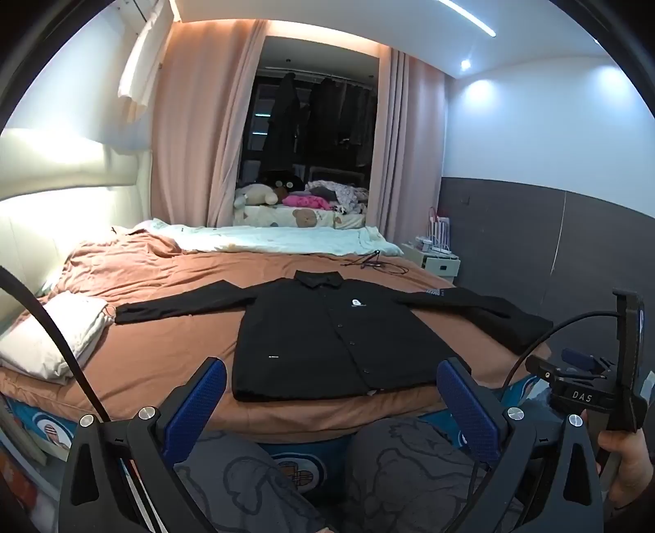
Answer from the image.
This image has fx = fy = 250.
Prompt: depth of the point at (254, 160)
Response: From the lens, the point at (254, 160) is about 2.42 m away.

Prompt: Find the depth of the point at (143, 328).
Response: The point at (143, 328) lies at roughly 0.49 m from the camera.

Prompt: Along the viewing direction, how far away is the point at (221, 409)?
Response: The point at (221, 409) is at a depth of 0.33 m.

